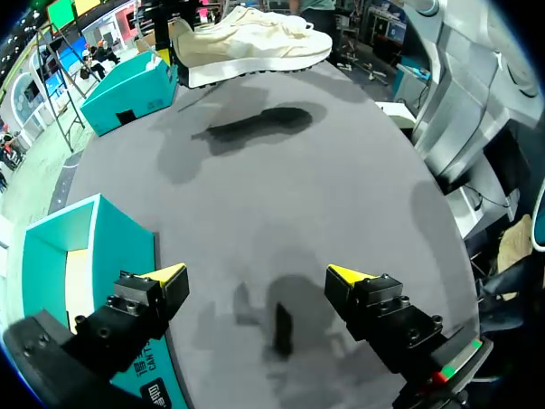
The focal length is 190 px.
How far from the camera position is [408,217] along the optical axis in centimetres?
29.8

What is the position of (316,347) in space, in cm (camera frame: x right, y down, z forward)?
(6.4, 20.2, 20.9)

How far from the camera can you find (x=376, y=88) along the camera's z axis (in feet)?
6.453

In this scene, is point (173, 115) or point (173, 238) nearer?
point (173, 238)

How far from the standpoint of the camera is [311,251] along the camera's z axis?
0.905 ft

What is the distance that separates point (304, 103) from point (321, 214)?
1.014ft

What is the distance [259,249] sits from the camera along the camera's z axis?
0.277m

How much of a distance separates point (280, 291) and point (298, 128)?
329 millimetres

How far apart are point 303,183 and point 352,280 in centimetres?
25.7

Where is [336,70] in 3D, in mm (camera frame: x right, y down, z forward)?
(251, -509, 569)

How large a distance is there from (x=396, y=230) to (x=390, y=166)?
0.146 metres

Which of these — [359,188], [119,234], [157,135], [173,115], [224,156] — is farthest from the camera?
[173,115]

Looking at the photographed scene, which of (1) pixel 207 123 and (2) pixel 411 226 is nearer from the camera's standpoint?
(2) pixel 411 226

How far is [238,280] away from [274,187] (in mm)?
162

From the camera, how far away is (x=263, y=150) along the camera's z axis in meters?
0.365

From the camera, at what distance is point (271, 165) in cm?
34.8

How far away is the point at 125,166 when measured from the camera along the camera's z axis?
1.159 feet

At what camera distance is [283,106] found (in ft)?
1.428

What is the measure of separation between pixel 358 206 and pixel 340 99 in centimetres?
34.3

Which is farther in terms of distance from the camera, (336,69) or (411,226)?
(336,69)

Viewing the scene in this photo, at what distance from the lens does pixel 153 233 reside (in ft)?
0.929

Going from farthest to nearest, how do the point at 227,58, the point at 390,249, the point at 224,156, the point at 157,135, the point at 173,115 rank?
the point at 173,115
the point at 157,135
the point at 224,156
the point at 390,249
the point at 227,58

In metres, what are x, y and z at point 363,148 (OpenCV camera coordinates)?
(0.201, -0.120, 0.373)
